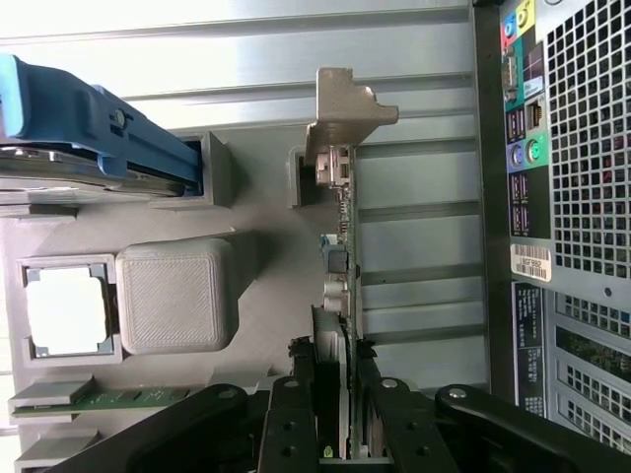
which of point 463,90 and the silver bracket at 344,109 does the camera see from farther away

Point 463,90

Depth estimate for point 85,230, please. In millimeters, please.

232mm

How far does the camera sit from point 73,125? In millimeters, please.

86mm

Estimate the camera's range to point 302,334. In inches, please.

9.5in

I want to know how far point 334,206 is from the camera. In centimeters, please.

23.8cm

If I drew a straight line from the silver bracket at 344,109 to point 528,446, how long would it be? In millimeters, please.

93mm

